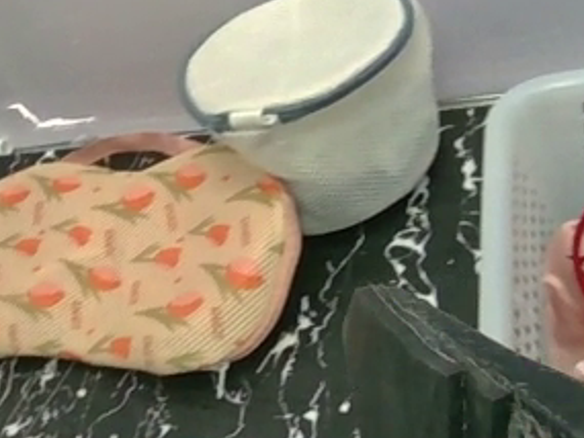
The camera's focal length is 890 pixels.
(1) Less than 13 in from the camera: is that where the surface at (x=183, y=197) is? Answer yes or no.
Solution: no
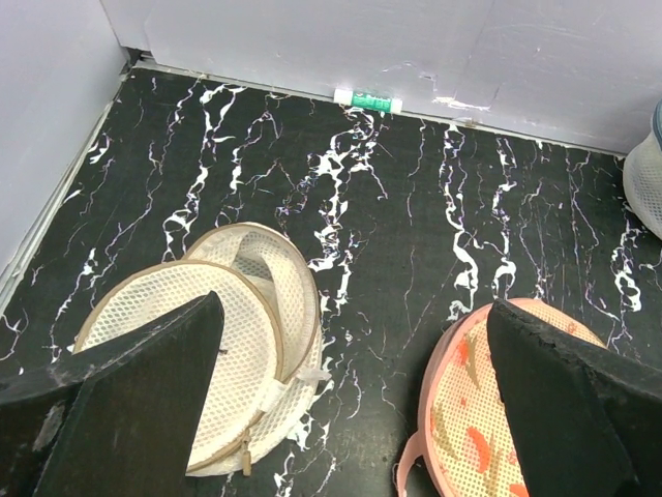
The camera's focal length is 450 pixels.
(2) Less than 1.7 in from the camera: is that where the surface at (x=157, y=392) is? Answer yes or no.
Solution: no
